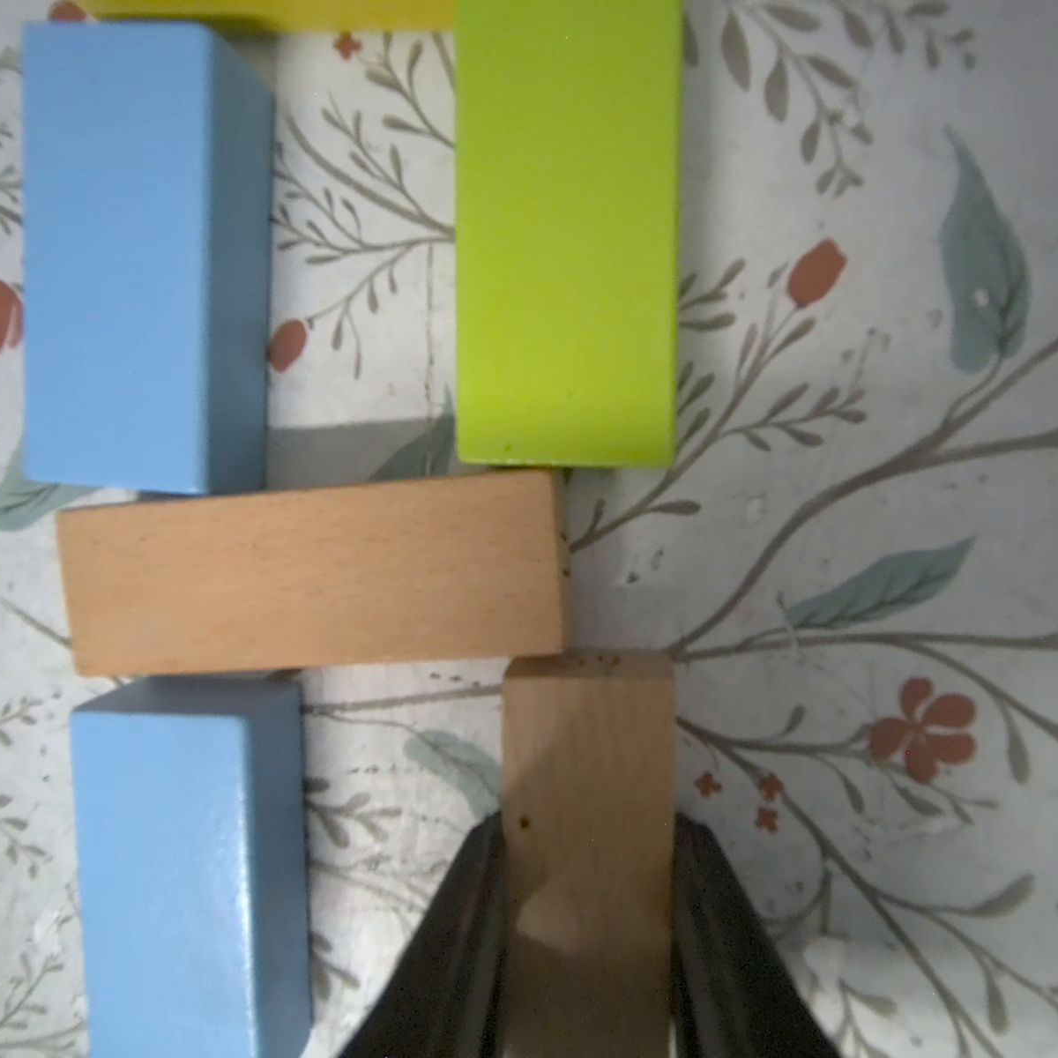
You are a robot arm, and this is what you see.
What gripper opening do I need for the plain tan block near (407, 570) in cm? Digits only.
2.4
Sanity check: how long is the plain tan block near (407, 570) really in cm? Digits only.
7.6
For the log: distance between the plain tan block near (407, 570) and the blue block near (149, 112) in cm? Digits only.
6.9
